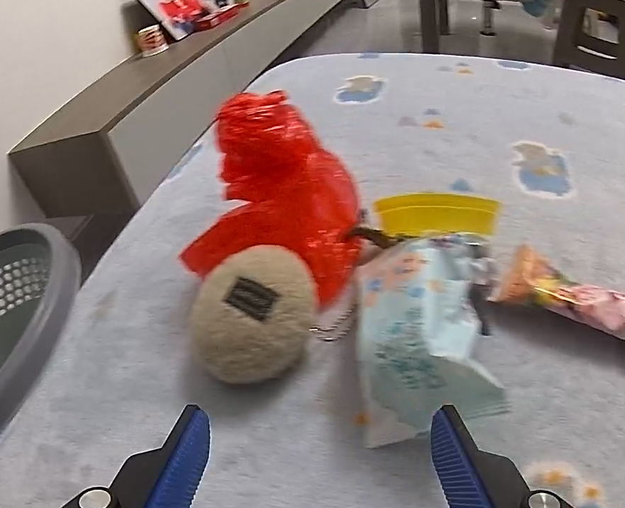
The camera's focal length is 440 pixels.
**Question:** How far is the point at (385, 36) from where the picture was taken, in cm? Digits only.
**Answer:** 225.7

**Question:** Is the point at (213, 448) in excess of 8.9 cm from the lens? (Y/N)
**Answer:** Y.

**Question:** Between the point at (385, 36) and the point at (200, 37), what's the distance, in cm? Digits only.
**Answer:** 147.4

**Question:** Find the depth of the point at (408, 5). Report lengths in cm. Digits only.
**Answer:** 292.4

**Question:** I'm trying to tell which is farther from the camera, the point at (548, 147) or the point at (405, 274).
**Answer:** point at (548, 147)

